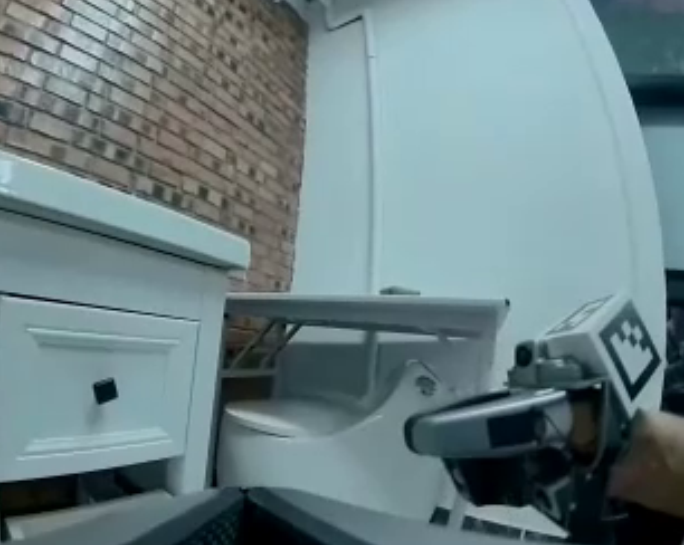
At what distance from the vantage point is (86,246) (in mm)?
332

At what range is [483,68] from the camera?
4.457 feet

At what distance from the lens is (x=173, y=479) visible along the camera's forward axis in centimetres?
43.4

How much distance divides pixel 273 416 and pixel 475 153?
3.829 feet

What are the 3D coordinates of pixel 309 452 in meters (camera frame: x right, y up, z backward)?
(-0.056, -0.408, -0.711)

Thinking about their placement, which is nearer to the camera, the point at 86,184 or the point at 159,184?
the point at 86,184

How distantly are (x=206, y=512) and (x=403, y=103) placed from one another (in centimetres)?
162.6

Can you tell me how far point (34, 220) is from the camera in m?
0.274

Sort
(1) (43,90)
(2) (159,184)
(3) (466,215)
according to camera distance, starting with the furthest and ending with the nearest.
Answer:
(3) (466,215) > (2) (159,184) > (1) (43,90)

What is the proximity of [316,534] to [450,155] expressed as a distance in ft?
4.697

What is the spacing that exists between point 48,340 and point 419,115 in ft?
4.940

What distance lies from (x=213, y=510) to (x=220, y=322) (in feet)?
1.568

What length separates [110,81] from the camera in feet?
2.431

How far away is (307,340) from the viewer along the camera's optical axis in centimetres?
132.2

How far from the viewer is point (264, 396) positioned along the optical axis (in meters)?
1.210

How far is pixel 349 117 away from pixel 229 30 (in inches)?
25.29

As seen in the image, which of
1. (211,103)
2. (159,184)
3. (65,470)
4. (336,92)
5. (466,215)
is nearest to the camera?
(65,470)

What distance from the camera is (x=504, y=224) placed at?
1.208m

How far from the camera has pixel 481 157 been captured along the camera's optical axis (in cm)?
128.8

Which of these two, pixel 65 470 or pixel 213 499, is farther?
pixel 65 470

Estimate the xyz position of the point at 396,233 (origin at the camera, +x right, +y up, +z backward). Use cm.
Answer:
(20.9, 14.9, -134.2)

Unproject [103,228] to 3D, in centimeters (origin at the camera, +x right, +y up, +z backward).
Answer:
(-27.8, 6.1, -33.6)

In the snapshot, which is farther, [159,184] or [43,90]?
[159,184]
